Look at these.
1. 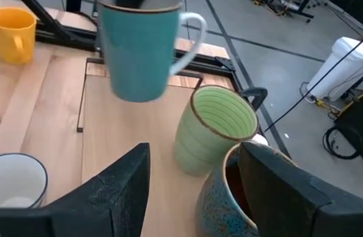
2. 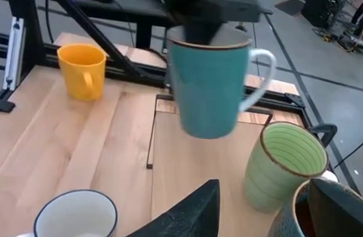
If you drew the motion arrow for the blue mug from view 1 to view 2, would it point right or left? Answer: Right
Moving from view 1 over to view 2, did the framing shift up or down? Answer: Up
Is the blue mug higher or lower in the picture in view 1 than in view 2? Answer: Higher
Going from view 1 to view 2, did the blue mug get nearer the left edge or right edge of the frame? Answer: Right edge
